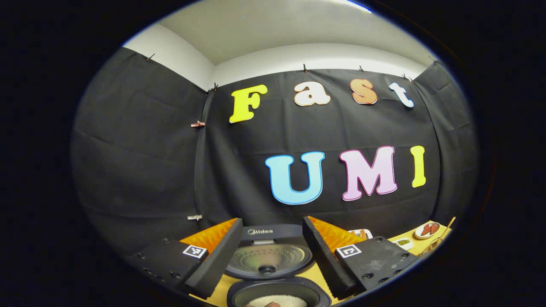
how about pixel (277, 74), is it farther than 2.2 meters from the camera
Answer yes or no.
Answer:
No.
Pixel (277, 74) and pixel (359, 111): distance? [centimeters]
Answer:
About 67.9 centimeters.
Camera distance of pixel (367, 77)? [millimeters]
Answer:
The camera is 662 millimeters from pixel (367, 77).
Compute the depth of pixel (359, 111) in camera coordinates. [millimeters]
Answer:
660 millimeters or so.
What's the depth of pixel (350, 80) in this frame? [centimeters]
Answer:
69.7 centimeters.
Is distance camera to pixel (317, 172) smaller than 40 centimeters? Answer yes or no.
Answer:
No.
